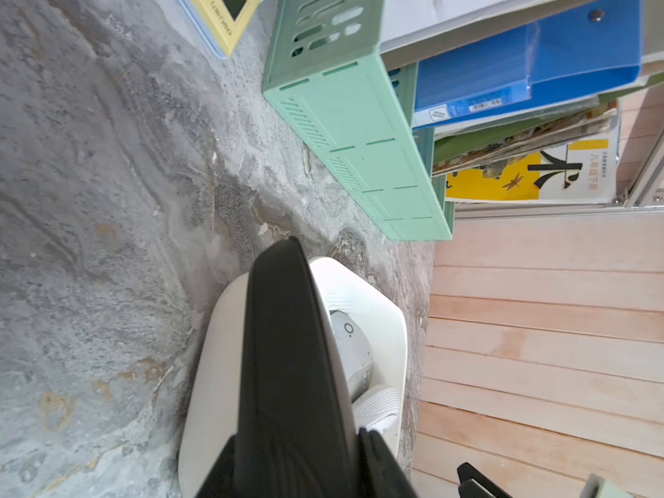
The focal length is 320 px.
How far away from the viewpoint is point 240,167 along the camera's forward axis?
220mm

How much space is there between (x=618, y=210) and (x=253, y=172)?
2.698ft

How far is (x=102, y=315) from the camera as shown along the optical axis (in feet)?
0.453

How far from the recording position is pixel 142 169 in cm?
15.7

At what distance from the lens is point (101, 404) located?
0.137 m

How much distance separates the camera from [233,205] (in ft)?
0.702

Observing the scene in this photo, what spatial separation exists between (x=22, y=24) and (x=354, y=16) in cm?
16.9

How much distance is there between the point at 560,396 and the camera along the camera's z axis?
67.6cm

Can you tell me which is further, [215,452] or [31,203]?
[215,452]

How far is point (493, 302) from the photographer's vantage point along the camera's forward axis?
77.6cm

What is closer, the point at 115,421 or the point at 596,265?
the point at 115,421

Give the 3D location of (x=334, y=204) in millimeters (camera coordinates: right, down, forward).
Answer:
(1, -43, 339)

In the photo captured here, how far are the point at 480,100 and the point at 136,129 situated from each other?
22.8cm

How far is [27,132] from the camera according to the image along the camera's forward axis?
0.381 ft

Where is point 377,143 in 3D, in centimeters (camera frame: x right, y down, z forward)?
(3.5, -7.9, 26.7)

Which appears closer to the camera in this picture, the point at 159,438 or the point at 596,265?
the point at 159,438

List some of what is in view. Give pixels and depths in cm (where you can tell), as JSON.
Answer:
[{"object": "storage box", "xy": [214, 365], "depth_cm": 16.7}, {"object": "grey mouse", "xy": [353, 359]}]

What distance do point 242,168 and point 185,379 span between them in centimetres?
13.2
